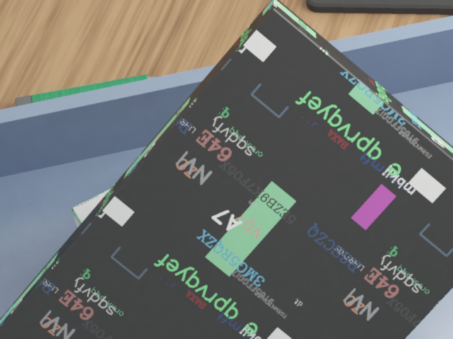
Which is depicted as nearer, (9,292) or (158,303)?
(158,303)

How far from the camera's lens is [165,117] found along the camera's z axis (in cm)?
113.0

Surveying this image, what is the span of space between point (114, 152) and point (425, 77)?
0.246 meters

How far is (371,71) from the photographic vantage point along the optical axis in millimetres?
1141

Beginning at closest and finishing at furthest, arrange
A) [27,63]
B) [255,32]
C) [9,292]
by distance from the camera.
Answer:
[255,32]
[9,292]
[27,63]

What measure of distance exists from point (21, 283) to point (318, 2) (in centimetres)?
33.1

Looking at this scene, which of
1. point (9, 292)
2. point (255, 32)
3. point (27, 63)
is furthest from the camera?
point (27, 63)

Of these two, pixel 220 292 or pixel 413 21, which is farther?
pixel 413 21

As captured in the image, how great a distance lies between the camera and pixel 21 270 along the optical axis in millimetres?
1107

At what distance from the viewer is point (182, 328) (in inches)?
36.23

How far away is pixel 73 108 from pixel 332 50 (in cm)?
25.9

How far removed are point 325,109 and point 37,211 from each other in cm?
32.6

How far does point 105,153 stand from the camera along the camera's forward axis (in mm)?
1153

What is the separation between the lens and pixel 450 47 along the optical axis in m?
1.137

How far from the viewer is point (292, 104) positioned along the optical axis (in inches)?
34.79

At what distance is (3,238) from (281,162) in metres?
0.307

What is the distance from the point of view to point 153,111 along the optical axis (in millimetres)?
1120

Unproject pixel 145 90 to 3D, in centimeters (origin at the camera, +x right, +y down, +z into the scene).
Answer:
(-5.9, -5.8, 109.8)

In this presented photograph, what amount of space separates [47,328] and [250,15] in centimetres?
39.4

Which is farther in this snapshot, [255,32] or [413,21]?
[413,21]

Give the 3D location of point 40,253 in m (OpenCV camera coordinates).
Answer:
(-0.137, 0.062, 1.114)

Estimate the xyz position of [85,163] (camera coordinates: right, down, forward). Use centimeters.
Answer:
(-10.7, -0.5, 115.2)

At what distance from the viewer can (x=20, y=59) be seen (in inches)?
47.54
